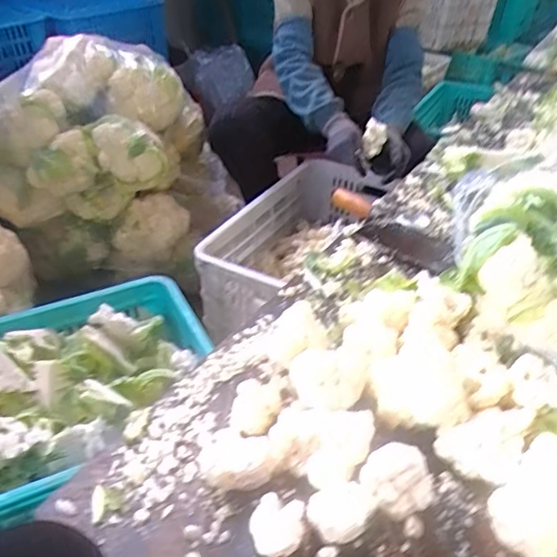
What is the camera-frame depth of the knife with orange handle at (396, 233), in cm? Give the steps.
Edge pixels: (331, 198), (452, 265)
True span parallel to the image plane ≈ 22.2 cm
Span in the image = sqrt((452 - 331)^2 + (265 - 198)^2) = 138 px
Focal length ≈ 550 px
Distance from the camera = focal length * true span / span in the image = 550 * 22.2 / 138 = 88.5 cm
